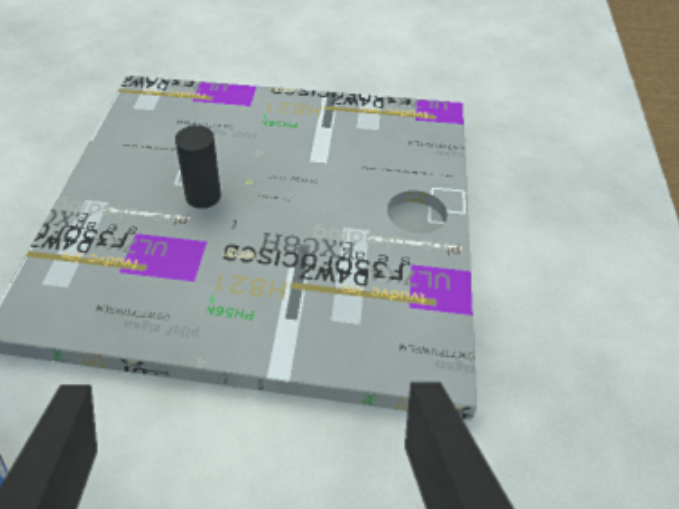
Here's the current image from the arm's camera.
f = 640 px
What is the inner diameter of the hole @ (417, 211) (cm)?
~2.7 cm
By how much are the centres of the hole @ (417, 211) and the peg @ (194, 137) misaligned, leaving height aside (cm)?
~10.0 cm
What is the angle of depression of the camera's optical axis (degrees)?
~50 deg
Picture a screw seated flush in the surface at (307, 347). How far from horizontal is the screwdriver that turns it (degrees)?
~90 deg
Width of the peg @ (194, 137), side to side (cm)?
~1.7 cm
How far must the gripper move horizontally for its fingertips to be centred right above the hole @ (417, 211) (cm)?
~14.7 cm
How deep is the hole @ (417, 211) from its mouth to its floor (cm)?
~0.8 cm
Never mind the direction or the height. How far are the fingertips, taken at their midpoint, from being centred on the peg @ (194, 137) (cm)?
~14.5 cm
